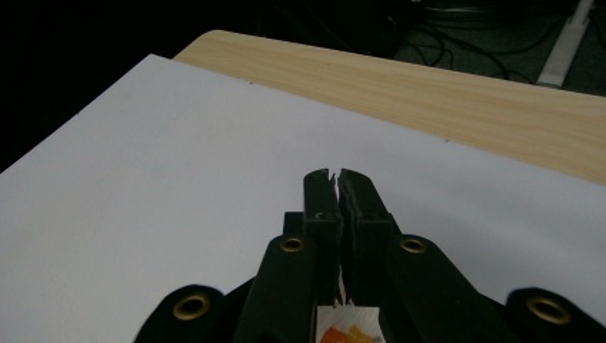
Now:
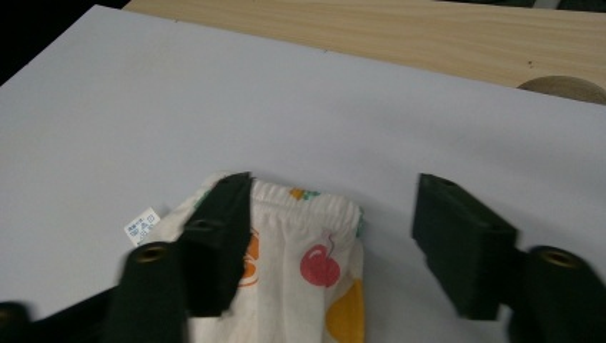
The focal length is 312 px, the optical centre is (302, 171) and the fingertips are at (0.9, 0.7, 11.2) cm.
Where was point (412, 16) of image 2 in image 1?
[524, 103]
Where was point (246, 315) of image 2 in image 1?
out of view
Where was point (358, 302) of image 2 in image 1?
out of view
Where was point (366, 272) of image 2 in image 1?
out of view
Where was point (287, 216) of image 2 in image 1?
out of view
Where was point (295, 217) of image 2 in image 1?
out of view
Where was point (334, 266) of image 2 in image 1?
out of view
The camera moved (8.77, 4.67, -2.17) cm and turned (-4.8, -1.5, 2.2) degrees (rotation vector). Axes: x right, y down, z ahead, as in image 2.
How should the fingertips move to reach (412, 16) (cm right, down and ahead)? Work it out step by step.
Match in image 1: (524, 103)
Lens distortion: small
With the camera's turn undone = (524, 103) rotated by (4.8, 1.5, -2.2) degrees = (539, 64)
Parallax in x = 539 - 412 = 127 px
Pixels from centre = 539 - 302 = 237 px
Depth = (focal length * move right - pixels from centre * move ahead) / parallax = (312 * 8.77 - 237 * (-2.17)) / 127 = (2736.24 - (-514.29)) / 127 = 3250.53 / 127 = 25.6 cm
Right of the camera = (x - centre x) * depth / focal length = (412 - 302) * 25.6 / 312 = 9.0 cm
Down from the camera = (y - centre y) * depth / focal length = (16 - 171) * 25.6 / 312 = -12.7 cm
From the fingertips = (right, down, depth) - fingertips = (9.0, -12.7, 25.6) - (0.9, 0.7, 11.2) = (8.1, -13.4, 14.4) cm
Between the fingers? no
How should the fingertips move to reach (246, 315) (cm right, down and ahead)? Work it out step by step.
Match in image 1: out of view, so can't triangulate
Depth ≈ 12.5 cm
Right of the camera = (x - centre x) * depth / focal length = (246 - 302) * 12.5 / 312 = -2.2 cm
Down from the camera = (y - centre y) * depth / focal length = (315 - 171) * 12.5 / 312 = 5.8 cm
From the fingertips = (right, down, depth) - fingertips = (-2.2, 5.8, 12.5) - (0.9, 0.7, 11.2) = (-3.1, 5.1, 1.3) cm
Between the fingers? no
